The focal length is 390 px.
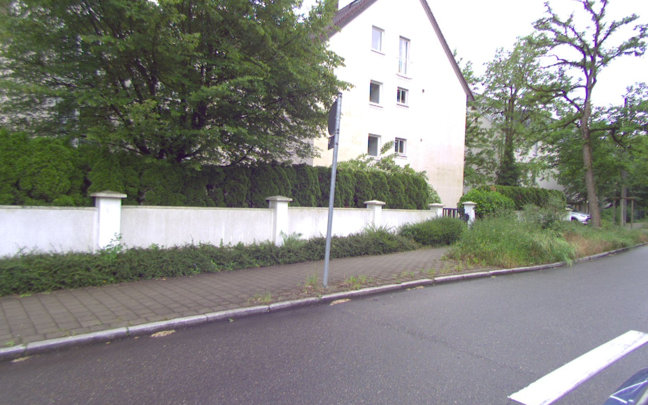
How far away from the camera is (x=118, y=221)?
7.04 metres

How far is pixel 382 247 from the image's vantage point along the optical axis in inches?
434

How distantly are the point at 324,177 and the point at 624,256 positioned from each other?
31.5 feet

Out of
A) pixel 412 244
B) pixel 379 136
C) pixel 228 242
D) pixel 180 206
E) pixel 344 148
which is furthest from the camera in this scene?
pixel 379 136

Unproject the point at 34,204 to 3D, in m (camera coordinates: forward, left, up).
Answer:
(6.53, 5.00, -0.03)

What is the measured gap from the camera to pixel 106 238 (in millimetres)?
6907

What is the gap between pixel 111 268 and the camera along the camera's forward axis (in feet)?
20.8

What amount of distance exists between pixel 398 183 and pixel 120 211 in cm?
933

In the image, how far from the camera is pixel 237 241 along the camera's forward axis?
29.2ft

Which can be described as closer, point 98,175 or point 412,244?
point 98,175

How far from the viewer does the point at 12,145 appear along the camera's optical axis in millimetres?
6351

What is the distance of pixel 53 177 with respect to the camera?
6.64m

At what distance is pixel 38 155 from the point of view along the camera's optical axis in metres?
6.59

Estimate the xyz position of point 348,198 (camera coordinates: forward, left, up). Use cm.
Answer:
(1205, -74, 13)

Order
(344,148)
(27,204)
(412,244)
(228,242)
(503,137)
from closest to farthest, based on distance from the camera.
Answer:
(27,204) < (228,242) < (412,244) < (344,148) < (503,137)

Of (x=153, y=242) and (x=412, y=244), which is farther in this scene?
(x=412, y=244)

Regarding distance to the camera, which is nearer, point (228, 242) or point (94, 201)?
point (94, 201)

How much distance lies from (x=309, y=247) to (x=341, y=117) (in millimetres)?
3927

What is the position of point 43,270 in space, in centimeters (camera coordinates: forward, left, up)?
(568, 421, -98)

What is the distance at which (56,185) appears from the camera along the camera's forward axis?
21.9 ft

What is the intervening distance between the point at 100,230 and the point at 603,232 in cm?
1623

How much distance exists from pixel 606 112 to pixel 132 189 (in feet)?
64.4

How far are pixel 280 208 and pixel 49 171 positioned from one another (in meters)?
4.80
